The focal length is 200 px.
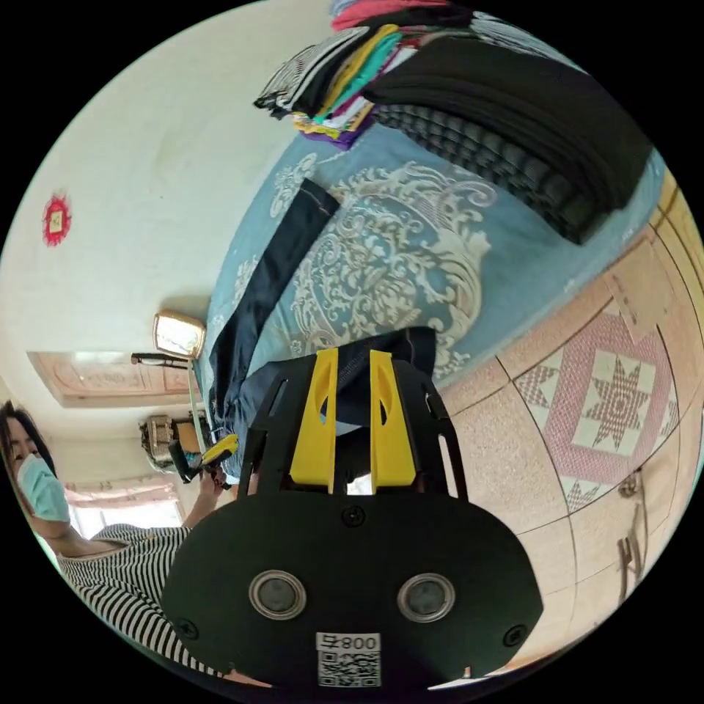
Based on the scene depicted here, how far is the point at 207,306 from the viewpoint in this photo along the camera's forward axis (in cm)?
89.9

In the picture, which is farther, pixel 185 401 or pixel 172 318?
pixel 185 401

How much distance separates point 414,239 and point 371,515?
0.236 m

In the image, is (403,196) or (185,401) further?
(185,401)

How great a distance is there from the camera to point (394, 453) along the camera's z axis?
0.217 feet

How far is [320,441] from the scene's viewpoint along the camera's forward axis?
69 millimetres

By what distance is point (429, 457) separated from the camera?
64mm

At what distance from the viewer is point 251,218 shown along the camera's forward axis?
1.817 feet

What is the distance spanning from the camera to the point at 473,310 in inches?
6.61

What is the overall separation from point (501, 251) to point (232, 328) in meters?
0.647

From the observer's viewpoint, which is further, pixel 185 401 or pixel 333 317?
pixel 185 401

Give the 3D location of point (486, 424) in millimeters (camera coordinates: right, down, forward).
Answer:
(389, 195, 518)

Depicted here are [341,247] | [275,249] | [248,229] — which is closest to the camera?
[341,247]

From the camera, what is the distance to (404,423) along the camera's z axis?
76mm

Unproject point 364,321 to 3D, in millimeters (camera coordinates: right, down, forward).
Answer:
(11, -44, 242)

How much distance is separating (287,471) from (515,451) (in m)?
0.674

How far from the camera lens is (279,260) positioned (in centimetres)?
38.8

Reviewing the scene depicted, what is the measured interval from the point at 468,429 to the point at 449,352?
1.607 ft

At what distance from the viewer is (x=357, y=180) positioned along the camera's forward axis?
25.2 cm

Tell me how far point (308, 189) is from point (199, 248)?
2.118 ft

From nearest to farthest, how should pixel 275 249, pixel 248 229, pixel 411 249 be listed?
pixel 411 249, pixel 275 249, pixel 248 229

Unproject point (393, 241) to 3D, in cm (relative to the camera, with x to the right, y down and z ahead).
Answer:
(4.4, -13.5, 21.2)

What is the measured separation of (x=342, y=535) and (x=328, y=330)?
0.863 ft
